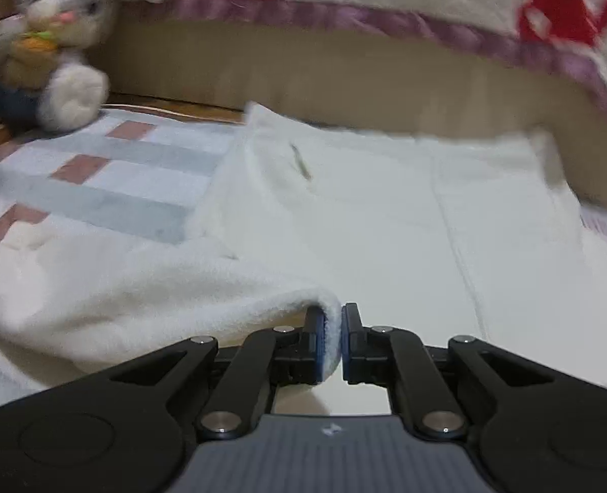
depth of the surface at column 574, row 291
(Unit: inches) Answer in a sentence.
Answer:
The estimated depth of the surface at column 574, row 291 from the camera is 13.5 inches.
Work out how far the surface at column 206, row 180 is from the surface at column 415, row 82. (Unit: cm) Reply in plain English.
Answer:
Straight-line distance, the surface at column 206, row 180 to the surface at column 415, row 82: 35.5 centimeters.
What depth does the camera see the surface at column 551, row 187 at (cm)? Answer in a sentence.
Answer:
The range from the camera to the surface at column 551, row 187 is 51.5 centimeters.
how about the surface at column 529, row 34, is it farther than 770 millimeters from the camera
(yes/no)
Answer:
no
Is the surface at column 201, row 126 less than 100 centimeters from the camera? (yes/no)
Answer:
yes
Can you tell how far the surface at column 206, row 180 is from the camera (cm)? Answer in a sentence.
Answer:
From the lens, the surface at column 206, row 180 is about 45.5 centimeters away.
